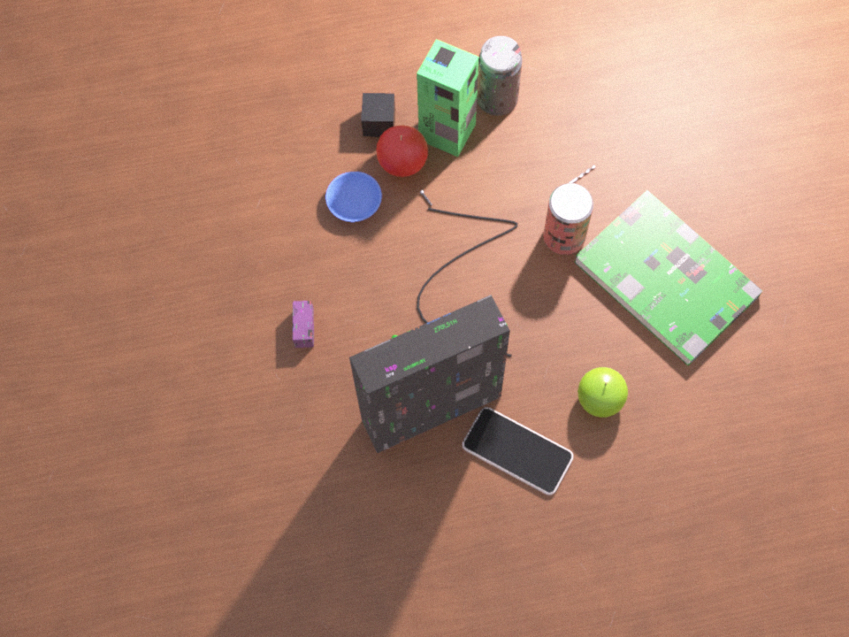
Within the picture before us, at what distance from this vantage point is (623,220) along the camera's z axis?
6.594 ft

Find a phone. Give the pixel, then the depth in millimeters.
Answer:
[517, 450], 1895 millimeters

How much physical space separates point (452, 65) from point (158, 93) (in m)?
0.527

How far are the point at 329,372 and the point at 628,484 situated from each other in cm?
47.2

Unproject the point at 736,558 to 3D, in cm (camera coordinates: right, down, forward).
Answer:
(44.3, 34.1, 184.2)

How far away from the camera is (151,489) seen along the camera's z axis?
1.889m

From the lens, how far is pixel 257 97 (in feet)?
6.972

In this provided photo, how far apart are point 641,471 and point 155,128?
0.947m

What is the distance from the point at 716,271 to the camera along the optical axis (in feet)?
6.486

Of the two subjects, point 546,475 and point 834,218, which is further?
point 834,218

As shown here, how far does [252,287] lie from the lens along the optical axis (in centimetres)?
200.3

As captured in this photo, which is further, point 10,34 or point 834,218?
point 10,34

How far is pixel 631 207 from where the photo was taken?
2.018 meters

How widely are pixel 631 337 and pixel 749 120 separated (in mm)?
429

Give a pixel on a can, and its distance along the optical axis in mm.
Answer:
[568,218], 1904 mm

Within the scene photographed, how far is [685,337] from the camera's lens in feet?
6.361

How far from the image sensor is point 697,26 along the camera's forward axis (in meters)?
2.164

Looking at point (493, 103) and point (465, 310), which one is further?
point (493, 103)

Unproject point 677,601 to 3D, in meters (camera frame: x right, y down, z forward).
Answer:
(0.356, 0.397, 1.821)
